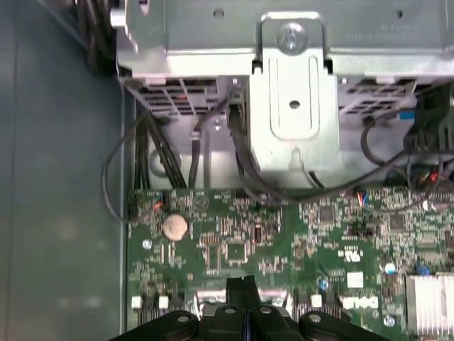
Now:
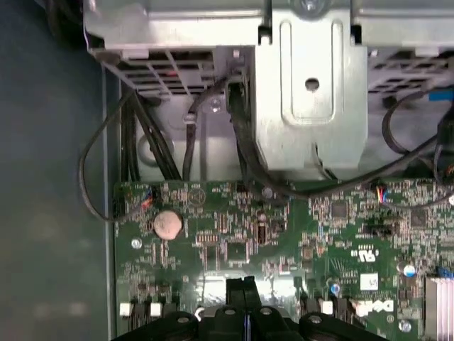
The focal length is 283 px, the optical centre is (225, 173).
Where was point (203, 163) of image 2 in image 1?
[206, 173]
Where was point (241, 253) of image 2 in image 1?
[240, 254]
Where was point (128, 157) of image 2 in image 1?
[140, 168]
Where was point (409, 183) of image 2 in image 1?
[387, 191]
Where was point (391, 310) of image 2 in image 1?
[376, 306]
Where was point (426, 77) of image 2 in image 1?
[393, 99]
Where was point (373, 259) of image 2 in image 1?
[358, 259]
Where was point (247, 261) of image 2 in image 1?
[245, 261]
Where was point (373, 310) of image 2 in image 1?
[360, 306]
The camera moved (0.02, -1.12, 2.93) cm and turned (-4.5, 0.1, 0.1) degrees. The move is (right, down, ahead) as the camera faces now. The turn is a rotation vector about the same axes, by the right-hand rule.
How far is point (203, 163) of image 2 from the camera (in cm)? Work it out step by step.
Match in image 1: (206, 173)
Lens distortion: small
With the camera's turn undone = (206, 173) rotated by (4.5, -0.1, -0.1) degrees = (205, 151)
Shift in y = 151 - 163 = -12 px
Pixels from centre = 151 - 173 = -22 px
Depth = (focal length * move down - pixels from centre * move ahead) / shift = (283 * (-1.12) - (-22) * 2.93) / (-12) = (-316.96 - (-64.46)) / (-12) = -252.5 / (-12) = 21.0 cm
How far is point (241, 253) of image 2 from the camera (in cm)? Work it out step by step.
Match in image 1: (240, 254)
Lens distortion: small
With the camera's turn undone = (240, 254) rotated by (4.5, -0.1, -0.1) degrees = (239, 230)
Shift in y = 230 - 253 = -23 px
Pixels from centre = 230 - 173 = 57 px
Depth = (focal length * move down - pixels from centre * move ahead) / shift = (283 * (-1.12) - 57 * 2.93) / (-23) = (-316.96 - 167.01) / (-23) = -483.97 / (-23) = 21.0 cm
